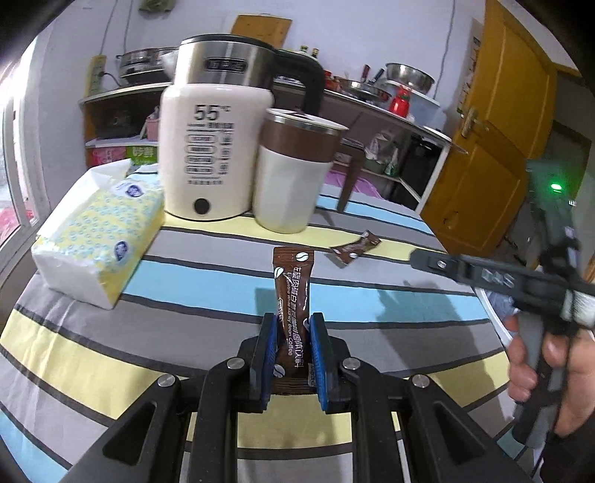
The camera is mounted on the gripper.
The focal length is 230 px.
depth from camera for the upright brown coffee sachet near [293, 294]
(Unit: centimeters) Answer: 12.9
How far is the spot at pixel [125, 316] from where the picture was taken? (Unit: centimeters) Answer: 14.1
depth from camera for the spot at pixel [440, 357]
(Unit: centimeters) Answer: 17.8
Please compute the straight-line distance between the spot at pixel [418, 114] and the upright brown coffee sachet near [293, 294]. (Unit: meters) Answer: 1.231
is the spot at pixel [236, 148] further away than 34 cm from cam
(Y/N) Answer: N
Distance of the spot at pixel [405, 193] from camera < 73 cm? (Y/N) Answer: N
